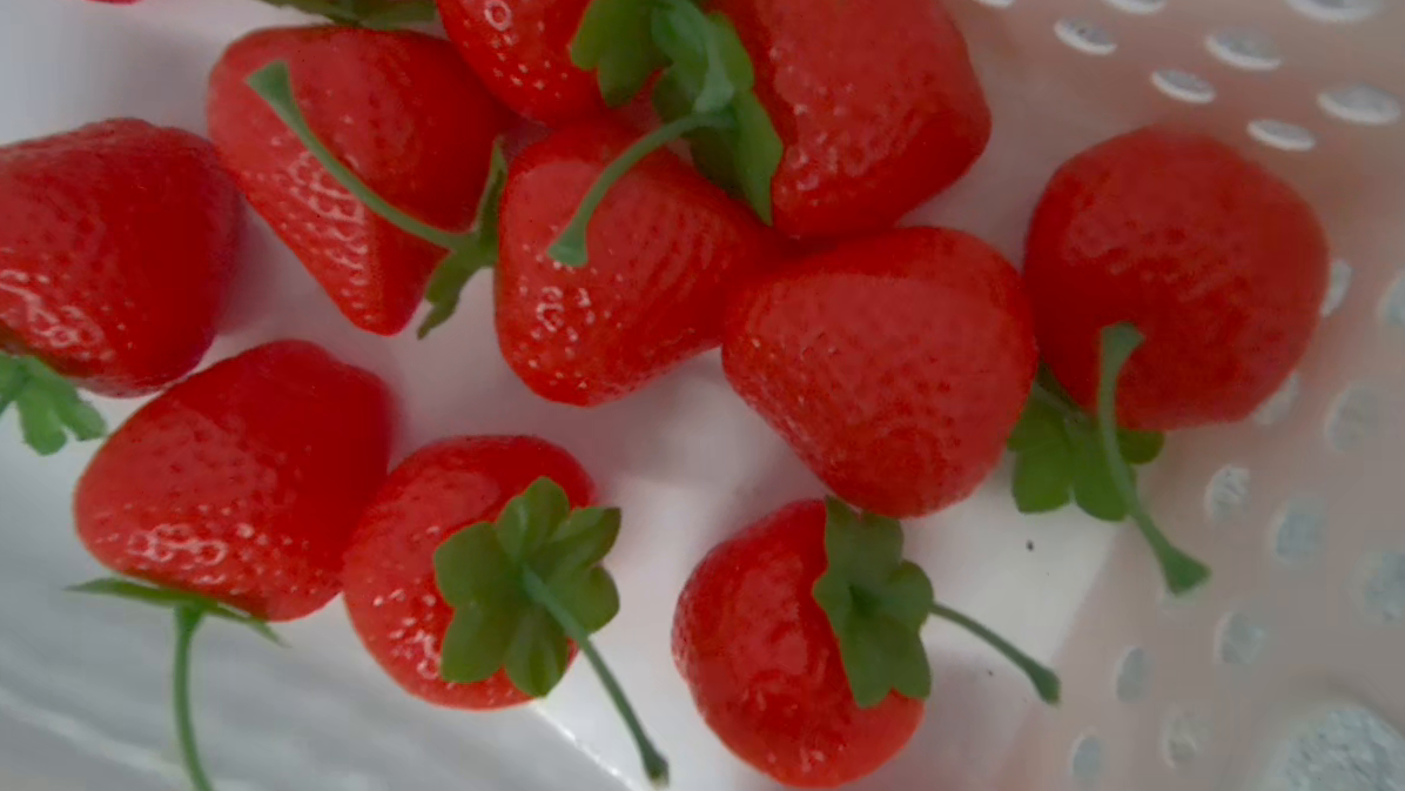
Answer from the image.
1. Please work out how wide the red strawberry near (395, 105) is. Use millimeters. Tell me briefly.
To grasp the red strawberry near (395, 105), the gripper must open about 34mm.
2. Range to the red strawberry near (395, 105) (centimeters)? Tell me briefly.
The camera is separated from the red strawberry near (395, 105) by 10.9cm.
